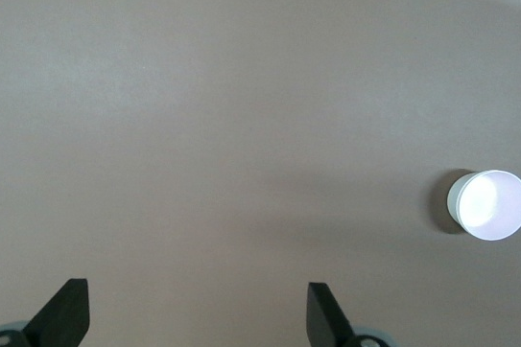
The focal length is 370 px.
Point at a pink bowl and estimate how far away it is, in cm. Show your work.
Pixel: (487, 205)
Opposite edges: (485, 171), (485, 240)
Size in pixels = 240 - 171 = 69 px
Actual size: about 11.8 cm
Depth = focal length * actual size / size in pixels = 370 * 11.8 / 69 = 63.3 cm
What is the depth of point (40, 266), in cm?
66.1
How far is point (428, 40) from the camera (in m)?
0.64
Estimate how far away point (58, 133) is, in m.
0.64
